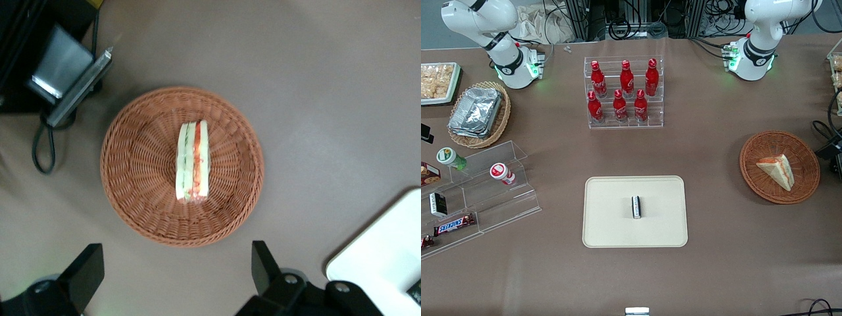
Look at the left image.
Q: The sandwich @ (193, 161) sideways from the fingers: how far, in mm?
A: left by 17
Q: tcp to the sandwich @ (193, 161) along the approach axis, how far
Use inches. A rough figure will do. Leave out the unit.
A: 10
